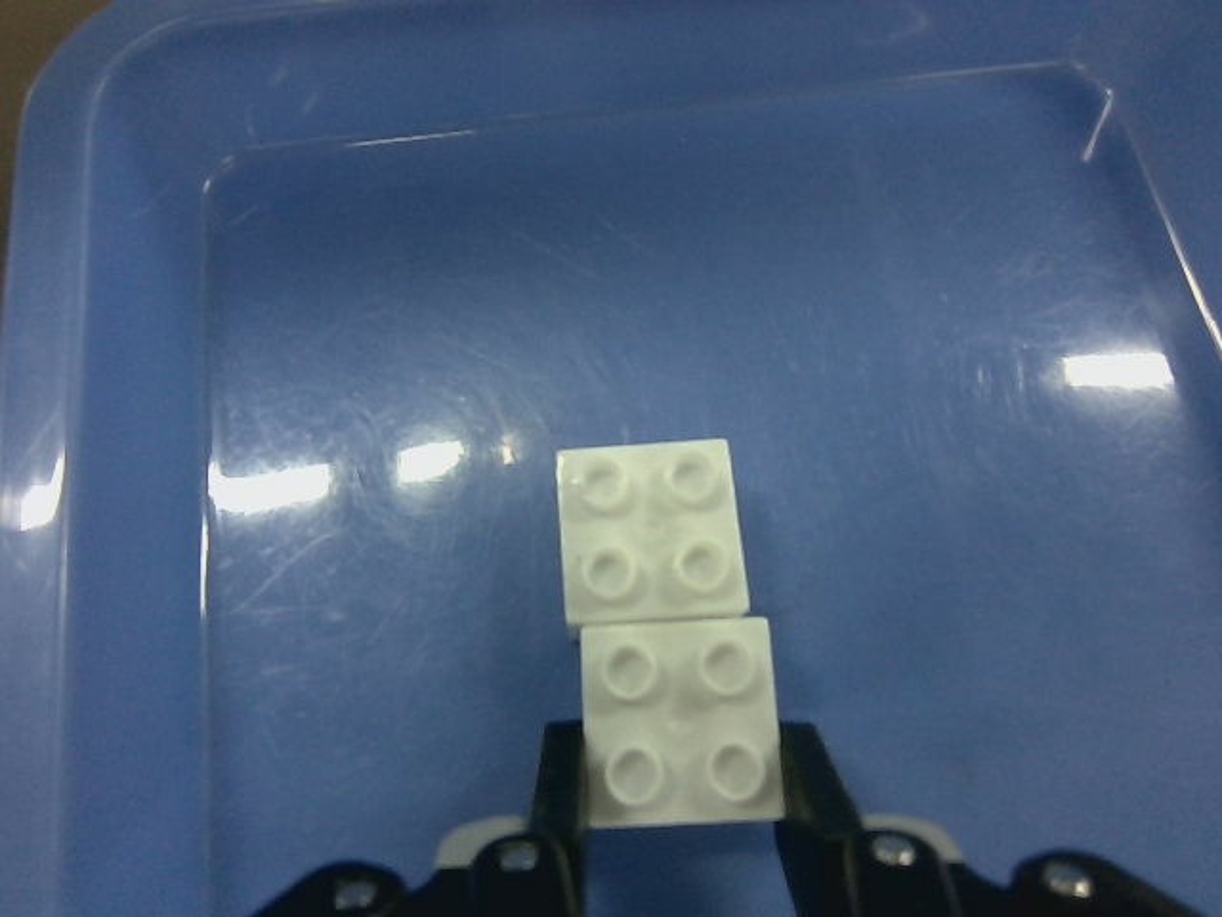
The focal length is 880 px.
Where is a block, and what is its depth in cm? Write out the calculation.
Pixel: (676, 696)
Opposite edges: (676, 623), (686, 822)
Apparent size = sqrt((686 - 676)^2 + (822 - 623)^2) = 199 px
Actual size: about 3.0 cm
Distance from the camera = focal length * actual size / apparent size = 880 * 3.0 / 199 = 13.3 cm
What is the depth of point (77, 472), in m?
0.15
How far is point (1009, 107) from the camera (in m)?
0.21
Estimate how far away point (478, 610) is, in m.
0.17
